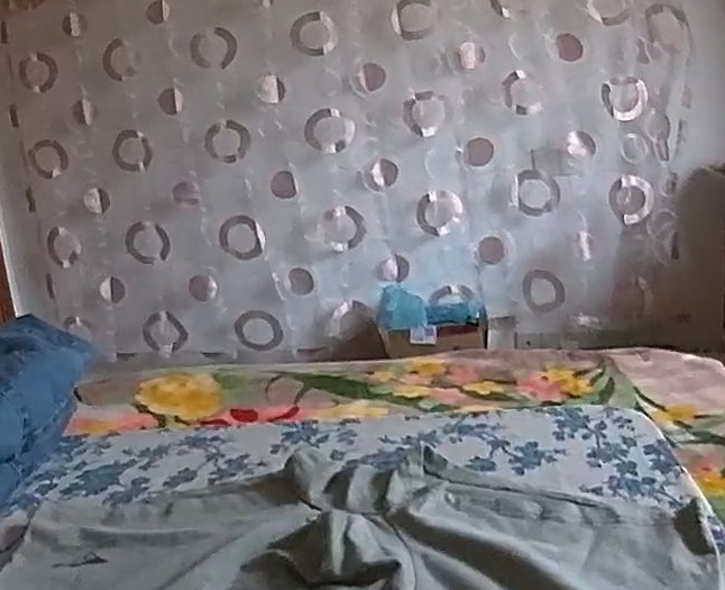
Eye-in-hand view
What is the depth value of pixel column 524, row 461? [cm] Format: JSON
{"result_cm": 37.8}
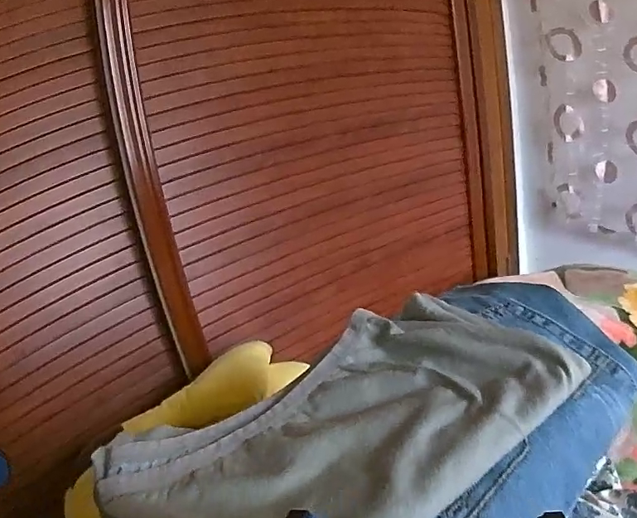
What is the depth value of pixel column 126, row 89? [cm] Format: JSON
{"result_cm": 65.4}
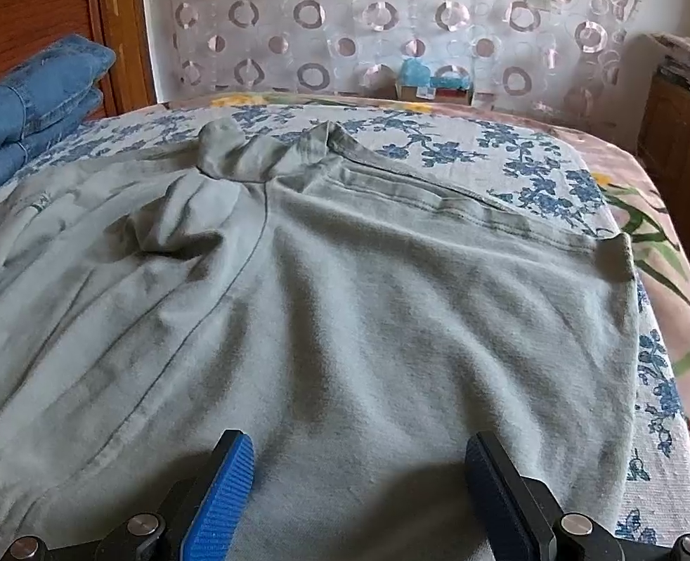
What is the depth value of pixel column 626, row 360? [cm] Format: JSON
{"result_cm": 16.1}
